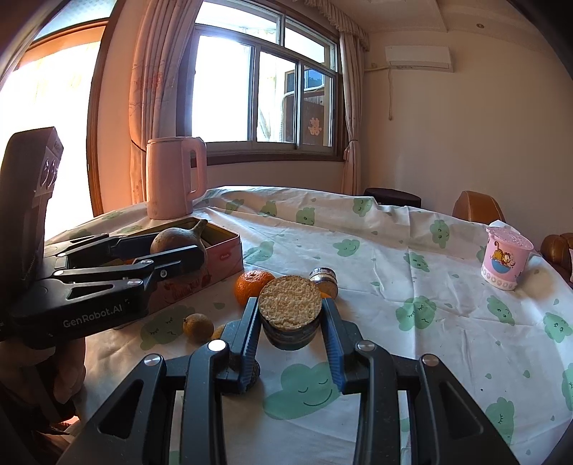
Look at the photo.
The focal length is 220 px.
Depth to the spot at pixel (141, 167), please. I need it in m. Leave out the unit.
0.880
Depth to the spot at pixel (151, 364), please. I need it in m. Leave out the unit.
0.059
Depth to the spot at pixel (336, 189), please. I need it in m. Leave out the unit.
2.348
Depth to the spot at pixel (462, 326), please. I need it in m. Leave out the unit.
0.177
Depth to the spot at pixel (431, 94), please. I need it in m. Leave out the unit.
1.582
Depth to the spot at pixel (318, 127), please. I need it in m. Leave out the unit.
2.065
